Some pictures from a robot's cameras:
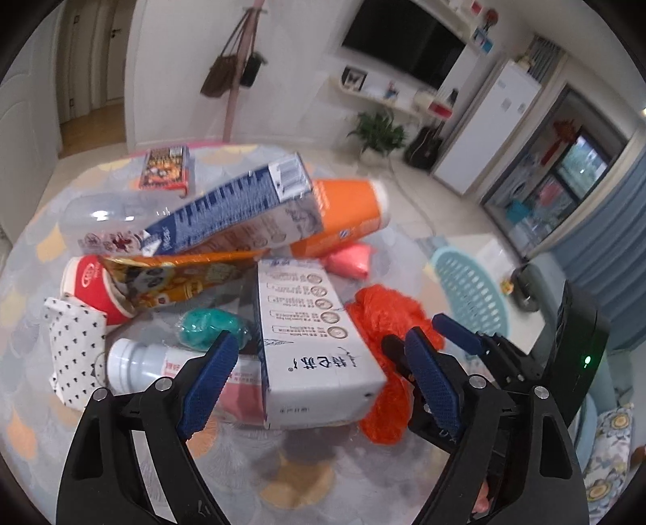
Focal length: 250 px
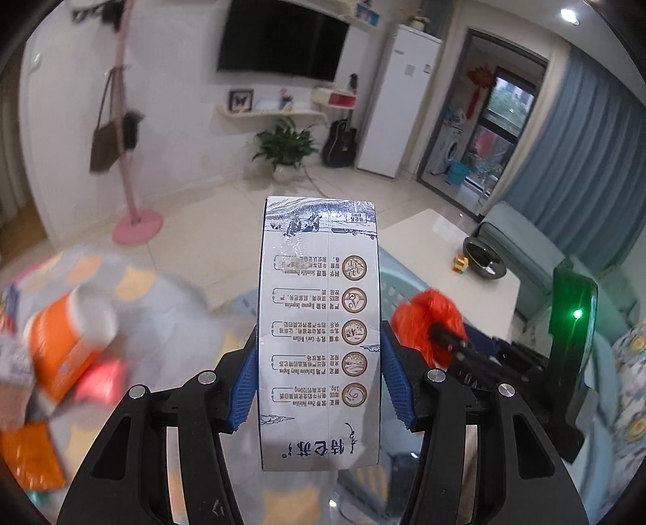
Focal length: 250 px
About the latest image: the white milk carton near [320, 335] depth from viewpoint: 0.11 m
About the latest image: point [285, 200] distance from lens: 0.13 m
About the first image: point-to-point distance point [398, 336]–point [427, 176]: 2.74 m
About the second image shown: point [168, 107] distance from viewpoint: 1.08 m
